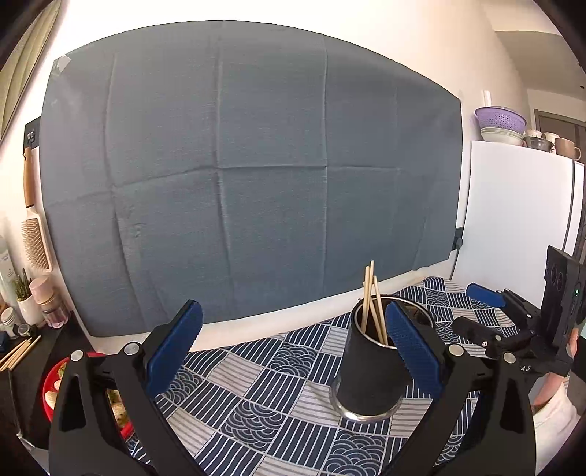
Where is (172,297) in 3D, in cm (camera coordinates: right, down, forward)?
(-23.0, 11.3, 38.1)

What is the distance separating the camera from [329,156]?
415mm

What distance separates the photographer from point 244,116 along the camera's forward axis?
1.099 ft

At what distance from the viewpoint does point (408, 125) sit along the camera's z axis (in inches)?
18.40

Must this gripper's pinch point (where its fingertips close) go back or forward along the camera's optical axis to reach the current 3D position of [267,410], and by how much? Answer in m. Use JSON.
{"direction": "forward", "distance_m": 0.127}

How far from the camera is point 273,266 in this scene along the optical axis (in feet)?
1.450

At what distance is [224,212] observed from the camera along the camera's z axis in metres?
0.372

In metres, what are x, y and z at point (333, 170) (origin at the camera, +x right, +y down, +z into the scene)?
(0.082, -0.135, 0.426)

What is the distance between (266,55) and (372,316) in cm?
45.9

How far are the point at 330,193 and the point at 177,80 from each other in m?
0.359

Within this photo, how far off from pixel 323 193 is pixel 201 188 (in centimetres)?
22.8

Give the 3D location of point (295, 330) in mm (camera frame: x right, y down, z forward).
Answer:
(7, 187, 429)

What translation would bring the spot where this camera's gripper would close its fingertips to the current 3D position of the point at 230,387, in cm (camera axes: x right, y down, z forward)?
(-9.7, 20.1, 16.1)

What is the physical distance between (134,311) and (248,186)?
33.9 centimetres

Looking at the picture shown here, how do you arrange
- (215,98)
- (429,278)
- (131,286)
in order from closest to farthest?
1. (215,98)
2. (131,286)
3. (429,278)

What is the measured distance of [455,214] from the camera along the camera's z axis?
663 millimetres

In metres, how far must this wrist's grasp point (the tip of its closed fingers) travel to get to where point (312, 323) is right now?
0.359

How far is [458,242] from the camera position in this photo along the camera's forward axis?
2.356 feet

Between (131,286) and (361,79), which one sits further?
(361,79)

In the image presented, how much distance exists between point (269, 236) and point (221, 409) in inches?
12.29

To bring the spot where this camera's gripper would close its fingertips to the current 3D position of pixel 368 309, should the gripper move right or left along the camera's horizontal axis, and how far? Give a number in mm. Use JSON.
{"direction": "right", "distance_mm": 98}

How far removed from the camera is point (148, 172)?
0.303 meters

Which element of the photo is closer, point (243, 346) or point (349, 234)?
point (243, 346)

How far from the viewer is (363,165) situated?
45.0 cm

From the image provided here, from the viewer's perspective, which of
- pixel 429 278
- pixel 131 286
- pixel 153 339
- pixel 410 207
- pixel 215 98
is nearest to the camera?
pixel 153 339

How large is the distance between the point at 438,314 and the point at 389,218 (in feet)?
0.909

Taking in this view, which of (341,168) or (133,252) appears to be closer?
(133,252)
